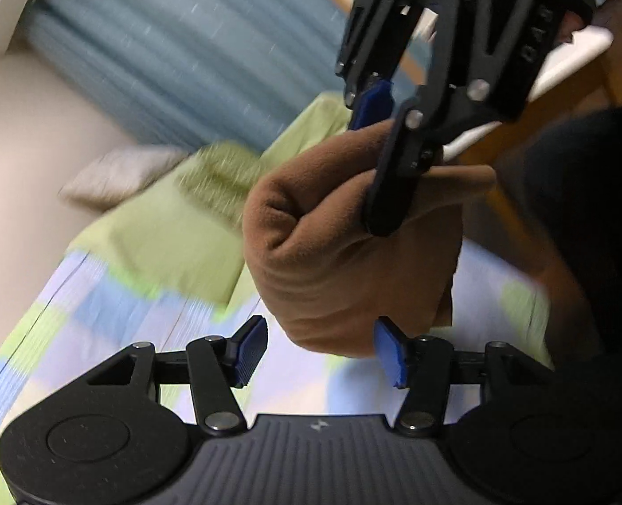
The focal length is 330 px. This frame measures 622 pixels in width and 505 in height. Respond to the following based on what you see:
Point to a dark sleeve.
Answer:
[609, 223]

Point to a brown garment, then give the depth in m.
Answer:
(321, 246), 0.105 m

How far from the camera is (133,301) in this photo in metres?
0.67

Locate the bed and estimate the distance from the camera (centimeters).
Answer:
(99,312), 60.3 centimeters

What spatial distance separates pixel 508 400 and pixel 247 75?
5.358ft

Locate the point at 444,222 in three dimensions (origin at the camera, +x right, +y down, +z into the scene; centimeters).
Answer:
(5.8, -1.3, 13.7)

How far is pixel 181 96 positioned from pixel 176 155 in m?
0.37

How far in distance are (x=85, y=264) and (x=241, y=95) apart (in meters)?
1.15

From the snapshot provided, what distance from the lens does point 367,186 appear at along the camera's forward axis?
0.356 feet

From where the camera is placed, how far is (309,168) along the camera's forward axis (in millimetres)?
107

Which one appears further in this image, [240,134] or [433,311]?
[240,134]

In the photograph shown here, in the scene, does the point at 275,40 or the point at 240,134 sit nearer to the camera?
the point at 275,40

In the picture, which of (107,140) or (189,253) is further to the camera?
(107,140)

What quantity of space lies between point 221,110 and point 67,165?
0.78 meters

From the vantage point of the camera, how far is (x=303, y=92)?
4.666 ft

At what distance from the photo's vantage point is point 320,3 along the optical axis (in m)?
1.17

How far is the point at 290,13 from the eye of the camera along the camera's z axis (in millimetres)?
1207

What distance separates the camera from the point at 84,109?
1345mm

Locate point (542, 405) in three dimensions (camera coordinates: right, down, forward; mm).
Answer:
(50, 34, 54)

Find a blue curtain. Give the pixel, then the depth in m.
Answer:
(166, 46), 1.291 m

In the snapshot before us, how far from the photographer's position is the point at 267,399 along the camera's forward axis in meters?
0.36
